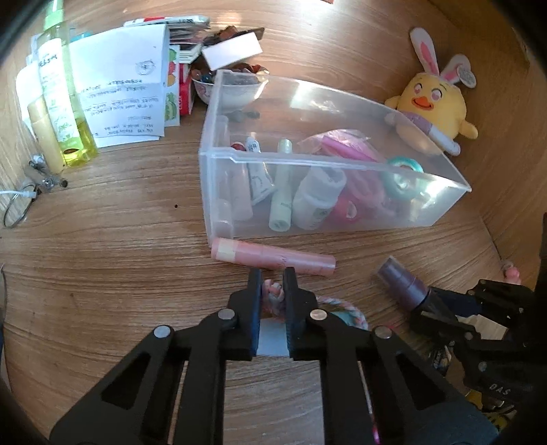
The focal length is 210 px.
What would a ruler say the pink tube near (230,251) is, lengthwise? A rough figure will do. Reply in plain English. The estimated length of the pink tube near (230,251) is 82 mm.
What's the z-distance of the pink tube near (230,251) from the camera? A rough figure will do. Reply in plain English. The distance from the camera to the pink tube near (230,251) is 128 mm.
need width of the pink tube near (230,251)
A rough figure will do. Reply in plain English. The pink tube near (230,251) is approximately 14 mm in width.
